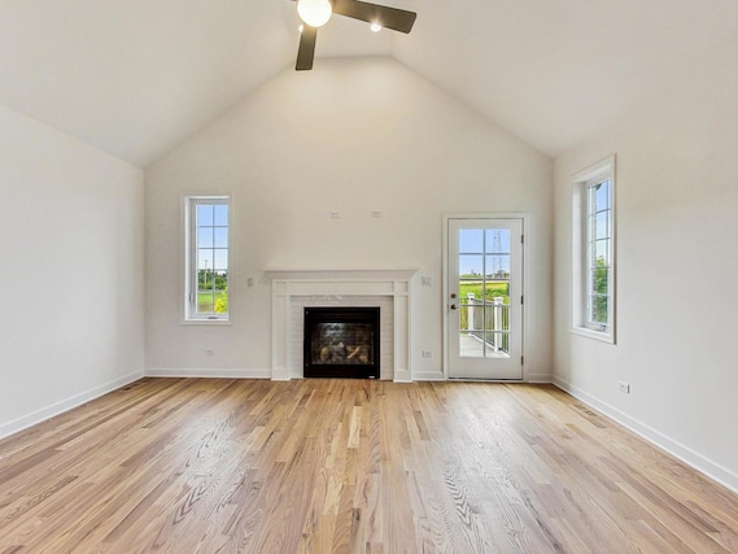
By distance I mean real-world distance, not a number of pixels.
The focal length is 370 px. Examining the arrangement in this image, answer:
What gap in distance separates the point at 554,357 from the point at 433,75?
373 cm

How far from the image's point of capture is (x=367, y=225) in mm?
4650

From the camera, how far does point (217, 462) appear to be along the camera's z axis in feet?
8.15

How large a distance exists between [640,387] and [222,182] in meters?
4.89

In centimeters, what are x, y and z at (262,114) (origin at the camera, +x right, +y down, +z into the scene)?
(-136, -207, 464)

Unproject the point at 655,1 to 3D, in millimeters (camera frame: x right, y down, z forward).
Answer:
(1777, -1709, 2342)

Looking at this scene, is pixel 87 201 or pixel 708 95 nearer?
pixel 708 95

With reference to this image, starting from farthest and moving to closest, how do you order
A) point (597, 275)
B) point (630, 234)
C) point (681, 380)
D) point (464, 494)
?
1. point (597, 275)
2. point (630, 234)
3. point (681, 380)
4. point (464, 494)

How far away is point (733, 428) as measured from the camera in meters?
2.32

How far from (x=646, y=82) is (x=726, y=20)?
66cm

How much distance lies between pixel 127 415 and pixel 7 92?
9.26ft

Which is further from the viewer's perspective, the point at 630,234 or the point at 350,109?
the point at 350,109

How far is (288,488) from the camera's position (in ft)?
7.17

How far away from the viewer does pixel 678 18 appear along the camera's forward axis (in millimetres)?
2347

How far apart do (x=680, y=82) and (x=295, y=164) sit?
371 cm

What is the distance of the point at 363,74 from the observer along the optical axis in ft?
15.3

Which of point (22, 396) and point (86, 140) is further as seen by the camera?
point (86, 140)

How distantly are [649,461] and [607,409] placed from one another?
0.91 metres

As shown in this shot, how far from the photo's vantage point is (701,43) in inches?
95.3

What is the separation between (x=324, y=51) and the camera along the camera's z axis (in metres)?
4.54

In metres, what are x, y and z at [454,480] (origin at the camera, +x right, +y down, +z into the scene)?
(0.53, 1.28, 2.32)

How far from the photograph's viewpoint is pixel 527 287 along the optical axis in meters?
4.59

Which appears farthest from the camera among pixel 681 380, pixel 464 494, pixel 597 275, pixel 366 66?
pixel 366 66
